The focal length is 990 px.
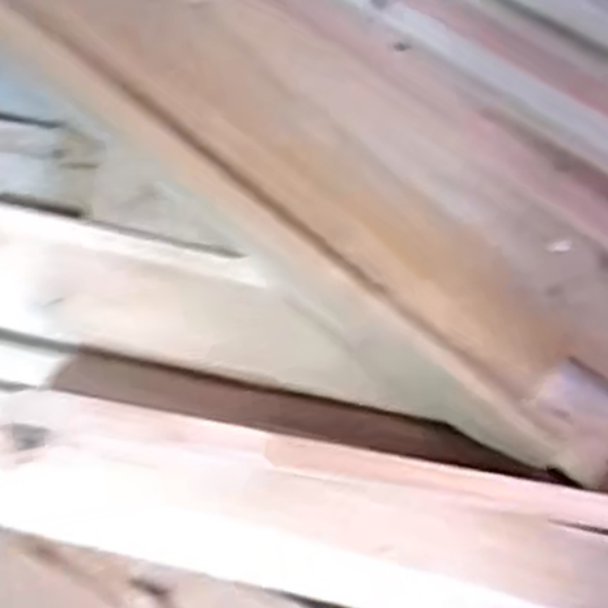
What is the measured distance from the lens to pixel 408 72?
2.153ft

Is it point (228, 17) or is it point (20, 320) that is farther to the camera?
point (228, 17)

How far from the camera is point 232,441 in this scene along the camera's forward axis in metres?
0.476

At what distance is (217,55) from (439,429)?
0.260m

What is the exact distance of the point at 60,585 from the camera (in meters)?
0.535

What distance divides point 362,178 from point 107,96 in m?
0.160

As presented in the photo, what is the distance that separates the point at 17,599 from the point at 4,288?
0.550 ft

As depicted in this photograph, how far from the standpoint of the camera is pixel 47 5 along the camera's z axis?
57.5cm

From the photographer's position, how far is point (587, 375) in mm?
573

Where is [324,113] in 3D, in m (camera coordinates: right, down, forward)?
(0.013, -0.119, 0.617)

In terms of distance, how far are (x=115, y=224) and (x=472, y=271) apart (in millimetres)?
209

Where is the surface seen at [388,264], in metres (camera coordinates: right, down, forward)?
(0.049, -0.023, 0.578)

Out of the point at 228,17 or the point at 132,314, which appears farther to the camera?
the point at 228,17

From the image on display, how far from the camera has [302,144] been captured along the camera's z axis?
0.599 metres

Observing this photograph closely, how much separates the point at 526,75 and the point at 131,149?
0.915 feet

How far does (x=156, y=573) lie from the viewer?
0.541 meters

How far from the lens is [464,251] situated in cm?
59.3

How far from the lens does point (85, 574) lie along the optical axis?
53.3 cm

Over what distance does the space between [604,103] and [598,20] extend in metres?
0.085

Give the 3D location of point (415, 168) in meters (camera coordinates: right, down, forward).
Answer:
(0.068, -0.084, 0.615)
